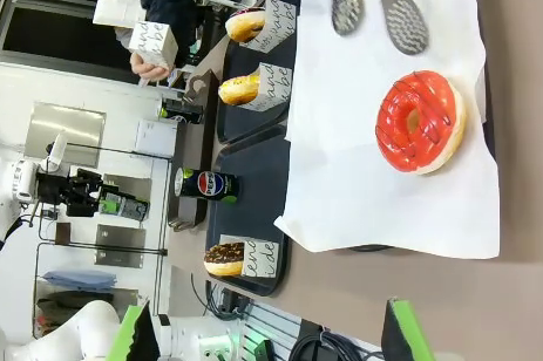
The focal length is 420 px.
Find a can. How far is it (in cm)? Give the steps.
Position in the image: (206, 185)
Endpoints: (174, 181), (238, 189)
Apparent span = √((238 − 174)² + (189 − 181)²) = 64 px
Actual span ≈ 11.9 cm
Depth = focal length × actual span / apparent span = 420 × 11.9 / 64 = 78.1 cm
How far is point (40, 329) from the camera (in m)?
3.214
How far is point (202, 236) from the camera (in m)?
0.952
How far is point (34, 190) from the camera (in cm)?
78.1
